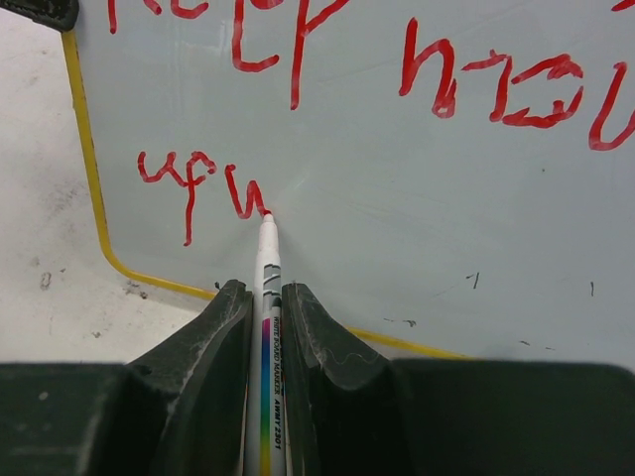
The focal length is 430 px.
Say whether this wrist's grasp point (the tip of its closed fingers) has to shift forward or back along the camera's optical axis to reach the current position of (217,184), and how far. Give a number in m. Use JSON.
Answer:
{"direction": "forward", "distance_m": 0.044}

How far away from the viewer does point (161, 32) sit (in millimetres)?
158

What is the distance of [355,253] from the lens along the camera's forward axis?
199mm

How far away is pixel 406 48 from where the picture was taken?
0.147 meters

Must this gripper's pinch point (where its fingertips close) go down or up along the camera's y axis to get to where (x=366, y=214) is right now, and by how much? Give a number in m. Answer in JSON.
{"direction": "up", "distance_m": 0.028}

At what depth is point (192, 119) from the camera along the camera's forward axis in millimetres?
176

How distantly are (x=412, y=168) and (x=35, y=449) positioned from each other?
160mm

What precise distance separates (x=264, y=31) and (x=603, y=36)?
0.349 ft

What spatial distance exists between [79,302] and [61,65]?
0.208 m

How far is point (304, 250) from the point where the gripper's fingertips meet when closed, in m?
0.057

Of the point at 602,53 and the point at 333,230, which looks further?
the point at 333,230

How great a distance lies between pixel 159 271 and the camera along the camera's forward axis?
22.9 cm

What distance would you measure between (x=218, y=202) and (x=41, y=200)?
0.527 ft

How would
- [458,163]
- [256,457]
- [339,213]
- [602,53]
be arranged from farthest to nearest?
1. [339,213]
2. [458,163]
3. [602,53]
4. [256,457]

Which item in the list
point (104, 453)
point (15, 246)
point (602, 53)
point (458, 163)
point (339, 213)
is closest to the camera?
point (104, 453)

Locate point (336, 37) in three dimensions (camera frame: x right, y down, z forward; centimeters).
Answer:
(0.6, -6.9, 14.9)

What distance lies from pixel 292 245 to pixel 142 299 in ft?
0.359

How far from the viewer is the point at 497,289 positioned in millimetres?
195

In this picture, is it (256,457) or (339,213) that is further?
(339,213)

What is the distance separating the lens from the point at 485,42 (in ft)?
0.467

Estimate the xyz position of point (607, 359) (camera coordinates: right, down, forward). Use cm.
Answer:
(12.9, 5.5, 20.4)

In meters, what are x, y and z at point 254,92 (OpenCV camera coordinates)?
(-0.025, -0.056, 0.165)

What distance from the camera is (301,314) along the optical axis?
104 millimetres

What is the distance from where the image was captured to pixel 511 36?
0.140 meters

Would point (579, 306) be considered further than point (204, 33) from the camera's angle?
Yes

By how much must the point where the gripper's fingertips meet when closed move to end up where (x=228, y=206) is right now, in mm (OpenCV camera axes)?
(-23, -33, 49)

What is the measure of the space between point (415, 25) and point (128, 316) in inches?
8.30
